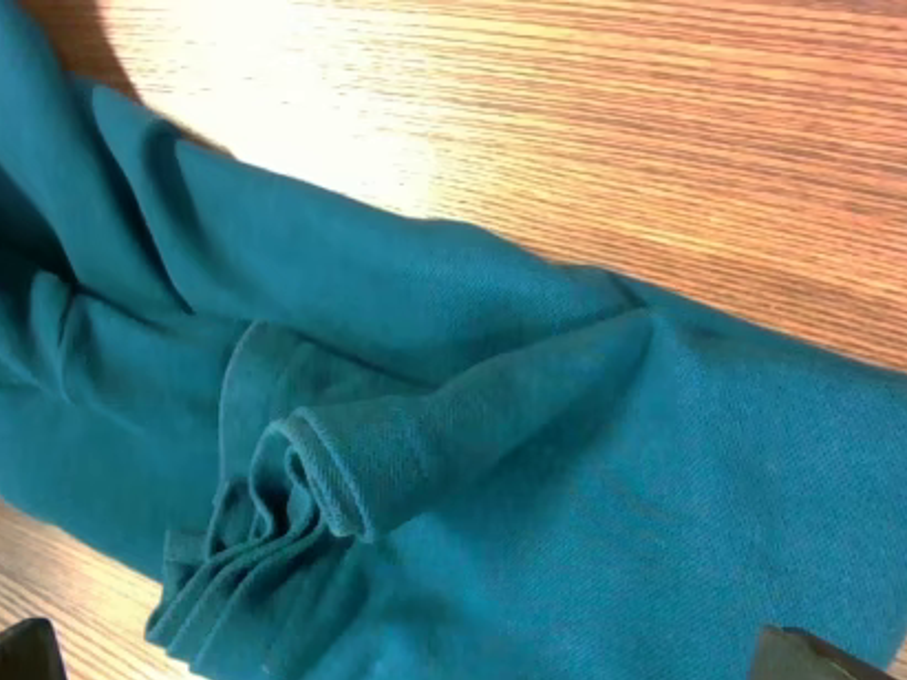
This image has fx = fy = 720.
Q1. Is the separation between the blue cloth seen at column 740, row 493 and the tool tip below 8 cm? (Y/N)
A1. N

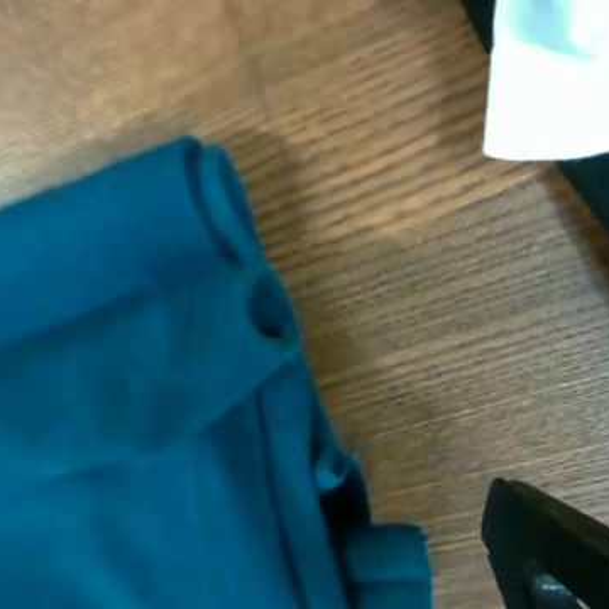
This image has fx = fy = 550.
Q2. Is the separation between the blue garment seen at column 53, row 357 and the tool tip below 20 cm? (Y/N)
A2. Y

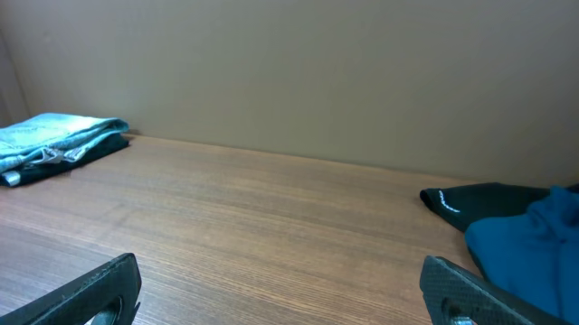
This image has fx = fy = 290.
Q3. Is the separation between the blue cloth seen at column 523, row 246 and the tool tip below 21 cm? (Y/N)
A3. N

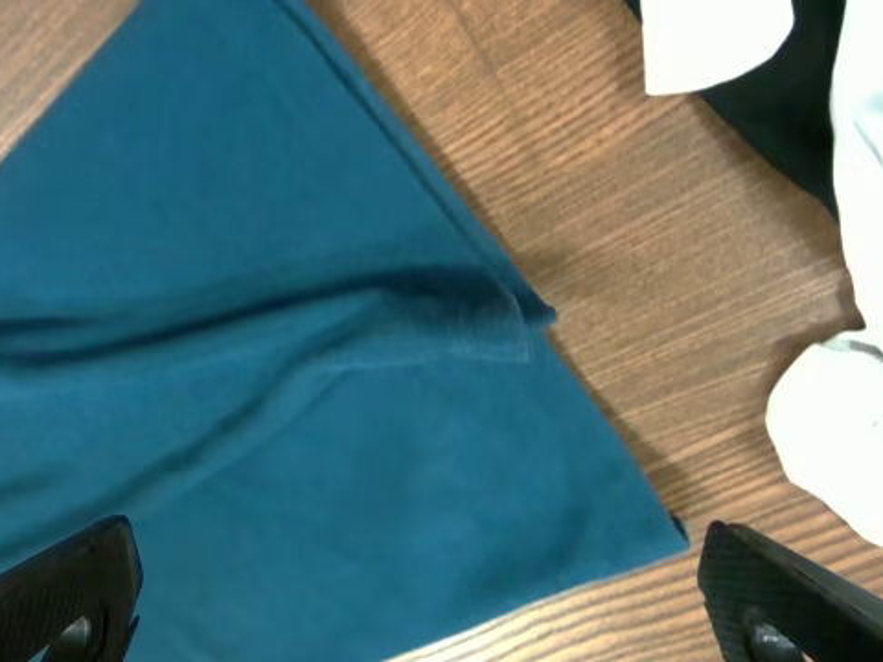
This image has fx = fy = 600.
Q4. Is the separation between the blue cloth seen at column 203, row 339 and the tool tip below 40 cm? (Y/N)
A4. Y

